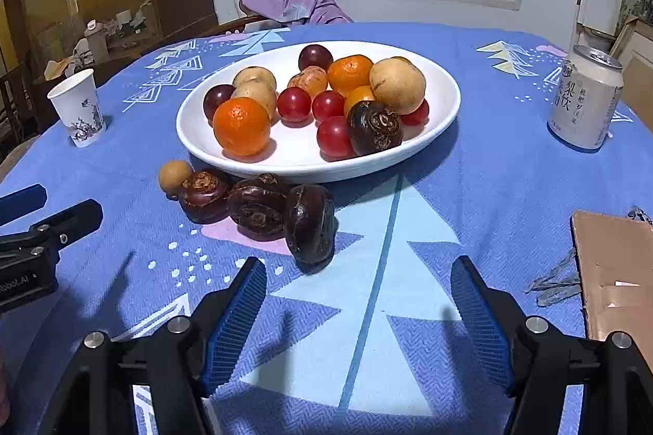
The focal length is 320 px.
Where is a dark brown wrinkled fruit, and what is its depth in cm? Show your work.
Position in the image: (310, 205)
Opposite edges: (308, 184), (311, 265)
Apparent span = √((311 - 308)² + (265 - 184)²) = 81 px
True span ≈ 4.2 cm
Depth = focal length · true span / apparent span = 320 · 4.2 / 81 = 16.6 cm
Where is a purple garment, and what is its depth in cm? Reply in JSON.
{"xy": [287, 2], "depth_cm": 99.4}
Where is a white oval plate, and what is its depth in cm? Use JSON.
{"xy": [293, 156], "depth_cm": 24.1}
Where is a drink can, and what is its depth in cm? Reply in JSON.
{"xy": [589, 91], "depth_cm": 21.8}
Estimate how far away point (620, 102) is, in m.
0.324
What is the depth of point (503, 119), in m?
0.295
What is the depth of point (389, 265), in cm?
17.4
